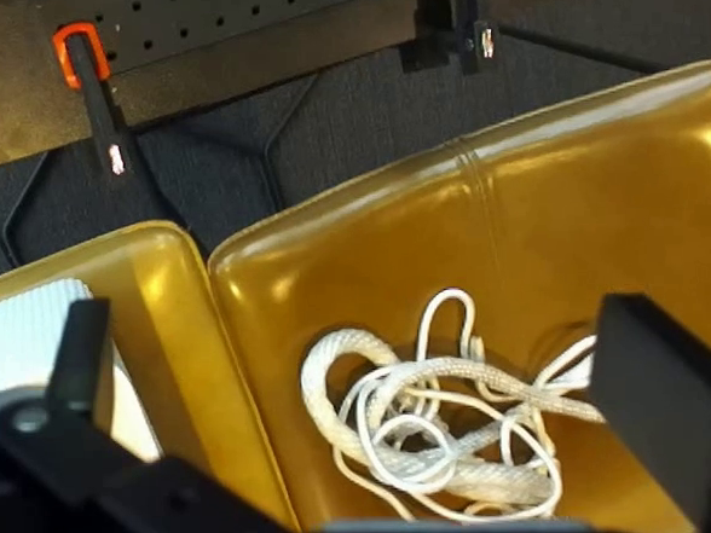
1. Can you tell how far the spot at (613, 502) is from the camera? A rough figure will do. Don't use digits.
three feet
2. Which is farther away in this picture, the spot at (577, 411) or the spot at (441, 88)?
the spot at (441, 88)
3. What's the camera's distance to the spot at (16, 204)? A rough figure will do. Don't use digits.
four feet
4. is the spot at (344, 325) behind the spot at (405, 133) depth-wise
no
